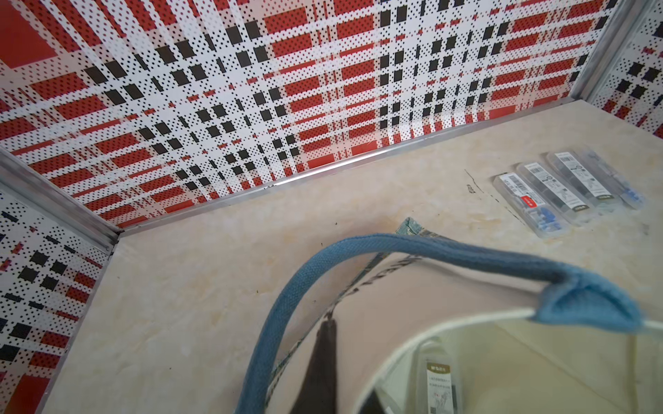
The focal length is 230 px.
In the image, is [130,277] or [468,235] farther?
[130,277]

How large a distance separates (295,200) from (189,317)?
27.2cm

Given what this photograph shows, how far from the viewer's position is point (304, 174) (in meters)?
0.559

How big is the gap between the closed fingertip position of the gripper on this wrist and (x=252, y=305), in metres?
0.330

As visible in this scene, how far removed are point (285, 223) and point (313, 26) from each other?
0.339 m

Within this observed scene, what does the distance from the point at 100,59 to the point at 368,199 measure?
489mm

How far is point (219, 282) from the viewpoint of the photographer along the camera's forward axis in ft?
1.368

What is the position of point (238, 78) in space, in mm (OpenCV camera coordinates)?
(-177, -219, 429)

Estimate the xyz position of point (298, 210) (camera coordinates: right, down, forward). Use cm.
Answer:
(-7.7, 1.1, 49.5)

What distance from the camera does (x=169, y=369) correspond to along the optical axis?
0.341 m

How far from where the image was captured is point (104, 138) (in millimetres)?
438

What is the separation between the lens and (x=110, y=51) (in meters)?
0.355

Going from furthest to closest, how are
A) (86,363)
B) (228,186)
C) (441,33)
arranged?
(228,186), (441,33), (86,363)

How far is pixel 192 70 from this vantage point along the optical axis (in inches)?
15.77

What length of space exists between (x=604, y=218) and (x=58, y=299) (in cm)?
96.8

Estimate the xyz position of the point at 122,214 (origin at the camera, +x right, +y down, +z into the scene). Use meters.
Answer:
(-0.508, 0.022, 0.558)

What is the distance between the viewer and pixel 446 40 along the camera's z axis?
18.35 inches

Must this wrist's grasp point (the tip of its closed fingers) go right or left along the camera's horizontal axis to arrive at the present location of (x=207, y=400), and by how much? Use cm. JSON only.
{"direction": "left", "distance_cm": 16.9}

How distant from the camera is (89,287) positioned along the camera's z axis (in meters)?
0.499

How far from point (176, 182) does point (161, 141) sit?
0.341 feet

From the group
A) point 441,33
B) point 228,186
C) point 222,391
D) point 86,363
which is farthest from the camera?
point 228,186

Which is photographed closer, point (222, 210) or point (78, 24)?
point (78, 24)

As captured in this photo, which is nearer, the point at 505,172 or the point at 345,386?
the point at 345,386

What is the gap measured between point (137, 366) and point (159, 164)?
0.354 m

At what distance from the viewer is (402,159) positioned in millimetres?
536

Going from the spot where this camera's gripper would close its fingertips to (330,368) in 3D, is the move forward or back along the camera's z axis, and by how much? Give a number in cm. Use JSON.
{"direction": "back", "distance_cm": 2.3}

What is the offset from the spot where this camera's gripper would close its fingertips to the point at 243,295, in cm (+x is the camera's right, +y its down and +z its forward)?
(-15.3, 9.3, 29.8)
